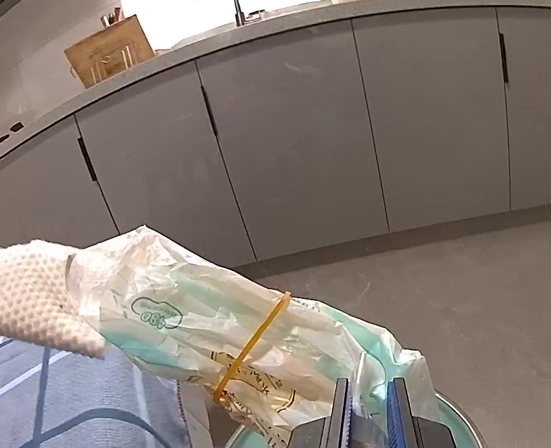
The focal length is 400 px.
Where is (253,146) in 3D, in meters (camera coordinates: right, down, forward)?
(-0.068, -0.218, 1.125)

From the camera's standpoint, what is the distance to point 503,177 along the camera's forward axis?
1077 millimetres

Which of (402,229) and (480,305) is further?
(402,229)

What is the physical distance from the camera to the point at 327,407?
11.8cm

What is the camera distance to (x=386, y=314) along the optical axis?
99.1 centimetres

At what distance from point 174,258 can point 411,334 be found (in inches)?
34.64

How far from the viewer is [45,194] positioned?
1239 mm

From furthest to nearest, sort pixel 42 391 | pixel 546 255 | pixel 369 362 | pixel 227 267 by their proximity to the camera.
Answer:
1. pixel 227 267
2. pixel 546 255
3. pixel 42 391
4. pixel 369 362

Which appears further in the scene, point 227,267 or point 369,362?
point 227,267

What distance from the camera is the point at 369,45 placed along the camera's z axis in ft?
3.197

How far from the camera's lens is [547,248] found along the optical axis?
3.312ft

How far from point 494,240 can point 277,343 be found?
47.84 inches

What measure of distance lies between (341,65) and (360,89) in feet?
0.281

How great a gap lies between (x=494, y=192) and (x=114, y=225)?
121.8cm

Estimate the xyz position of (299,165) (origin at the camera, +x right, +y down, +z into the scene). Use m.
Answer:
(0.065, -0.166, 1.138)

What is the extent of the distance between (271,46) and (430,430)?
106.4cm

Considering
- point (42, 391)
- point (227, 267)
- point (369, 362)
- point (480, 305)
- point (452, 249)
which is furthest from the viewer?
point (227, 267)

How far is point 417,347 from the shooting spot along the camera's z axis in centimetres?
85.1

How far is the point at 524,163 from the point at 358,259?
61.4cm

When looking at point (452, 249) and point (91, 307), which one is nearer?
point (91, 307)

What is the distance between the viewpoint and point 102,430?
0.231m

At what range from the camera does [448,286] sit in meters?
1.008

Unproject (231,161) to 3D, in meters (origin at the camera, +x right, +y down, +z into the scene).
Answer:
(-0.129, -0.182, 1.149)
